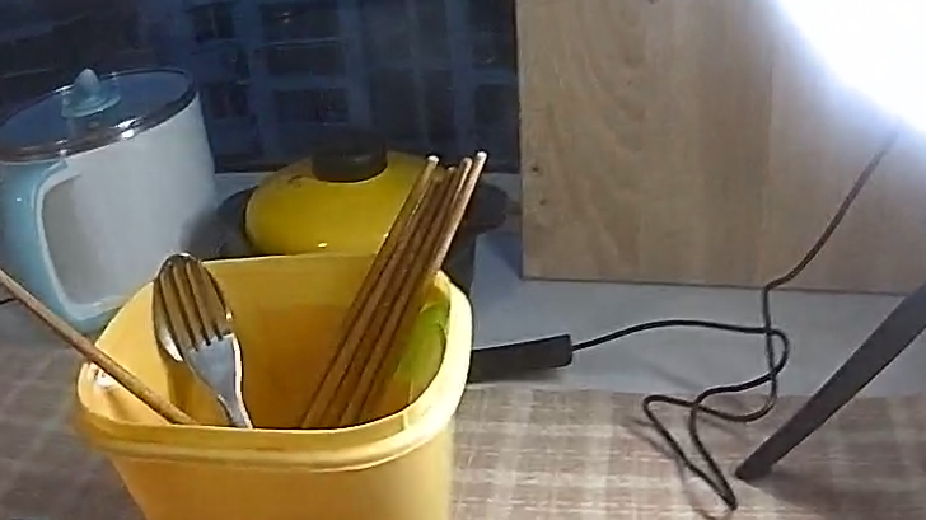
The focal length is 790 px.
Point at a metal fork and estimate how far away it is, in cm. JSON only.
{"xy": [216, 364], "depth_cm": 34.5}
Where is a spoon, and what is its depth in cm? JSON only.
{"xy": [176, 307], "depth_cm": 33.7}
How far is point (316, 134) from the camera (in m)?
0.691
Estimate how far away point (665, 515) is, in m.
0.369
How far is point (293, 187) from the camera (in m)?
0.508
